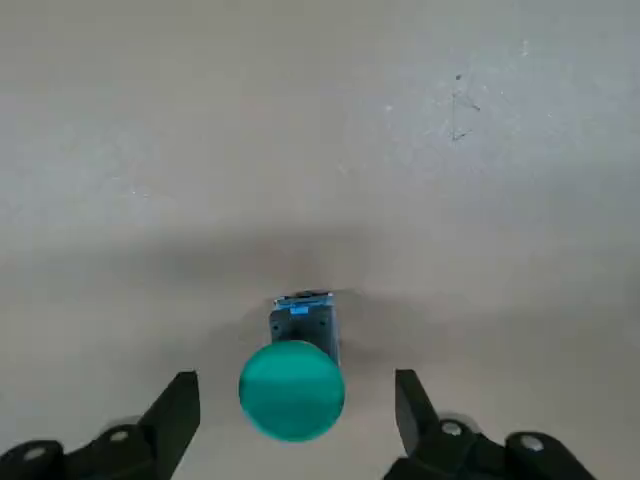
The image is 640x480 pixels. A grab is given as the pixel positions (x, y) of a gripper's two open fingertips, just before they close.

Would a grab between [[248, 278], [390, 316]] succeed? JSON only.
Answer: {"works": false, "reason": "slips"}

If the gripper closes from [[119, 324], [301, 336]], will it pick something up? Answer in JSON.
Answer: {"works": false, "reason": "finger_hits_object"}

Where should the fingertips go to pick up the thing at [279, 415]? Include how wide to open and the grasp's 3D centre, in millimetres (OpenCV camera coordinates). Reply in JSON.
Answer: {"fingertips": [[231, 339], [369, 381]], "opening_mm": 61, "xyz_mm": [-9, 51, 165]}

